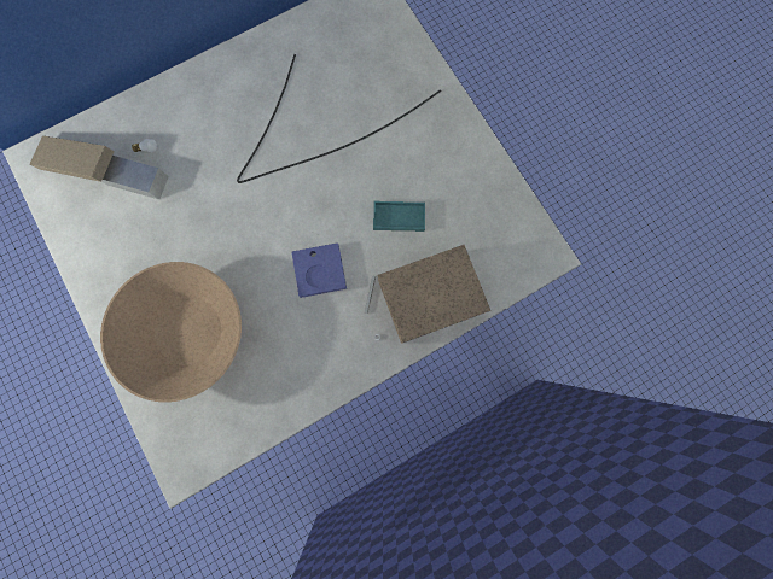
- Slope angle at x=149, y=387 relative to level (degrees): 50
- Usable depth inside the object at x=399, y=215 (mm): 11
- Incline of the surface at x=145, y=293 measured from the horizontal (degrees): 47
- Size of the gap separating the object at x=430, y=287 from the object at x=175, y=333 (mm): 225
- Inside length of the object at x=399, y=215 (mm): 85
